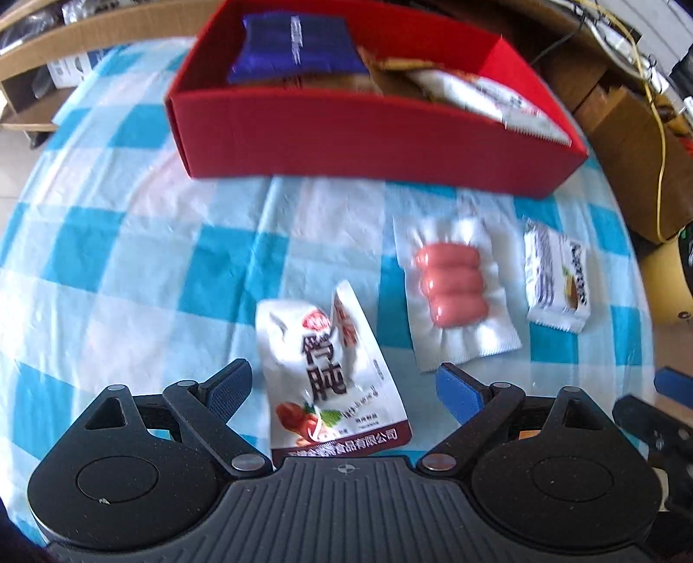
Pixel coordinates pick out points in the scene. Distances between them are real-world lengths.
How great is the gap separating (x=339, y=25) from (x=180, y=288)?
0.20m

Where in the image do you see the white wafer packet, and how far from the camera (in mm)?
(556,276), 191 mm

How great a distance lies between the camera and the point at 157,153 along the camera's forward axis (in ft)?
0.61

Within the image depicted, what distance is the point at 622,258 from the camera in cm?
23.6

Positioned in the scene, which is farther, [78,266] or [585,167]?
[585,167]

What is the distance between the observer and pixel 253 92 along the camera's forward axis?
0.13 meters

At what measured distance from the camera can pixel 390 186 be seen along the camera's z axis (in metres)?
0.21

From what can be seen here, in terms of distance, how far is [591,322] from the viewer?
0.676ft

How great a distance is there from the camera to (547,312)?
0.19 meters

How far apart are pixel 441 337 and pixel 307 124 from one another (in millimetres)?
137

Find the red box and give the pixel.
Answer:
(354, 130)

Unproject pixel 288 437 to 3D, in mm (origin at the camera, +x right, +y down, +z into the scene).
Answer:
(-25, 63, 129)

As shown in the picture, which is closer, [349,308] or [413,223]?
[349,308]

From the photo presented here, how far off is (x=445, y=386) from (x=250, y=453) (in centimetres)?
8.7

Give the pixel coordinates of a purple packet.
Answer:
(294,43)

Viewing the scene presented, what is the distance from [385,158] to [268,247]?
9.0 cm

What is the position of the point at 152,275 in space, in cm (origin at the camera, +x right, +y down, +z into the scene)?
(-10.9, -0.9, 15.8)

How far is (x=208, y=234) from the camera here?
17.3cm

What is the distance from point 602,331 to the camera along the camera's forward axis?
206 millimetres

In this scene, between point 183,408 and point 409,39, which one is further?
point 409,39
